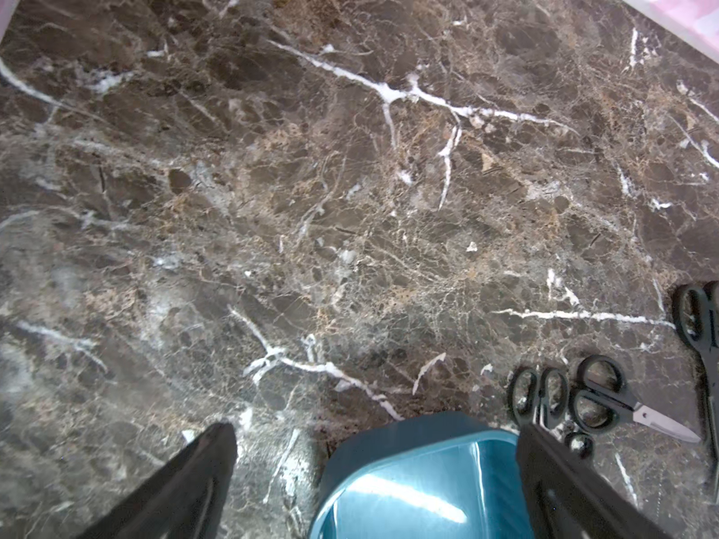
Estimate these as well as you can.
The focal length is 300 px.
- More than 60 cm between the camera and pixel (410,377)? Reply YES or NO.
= NO
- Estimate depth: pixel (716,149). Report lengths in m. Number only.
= 0.310
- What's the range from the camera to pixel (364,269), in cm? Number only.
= 24.8
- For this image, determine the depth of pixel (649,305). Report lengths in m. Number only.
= 0.292
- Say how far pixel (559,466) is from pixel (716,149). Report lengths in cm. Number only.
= 44.7
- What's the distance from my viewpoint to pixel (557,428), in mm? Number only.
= 272
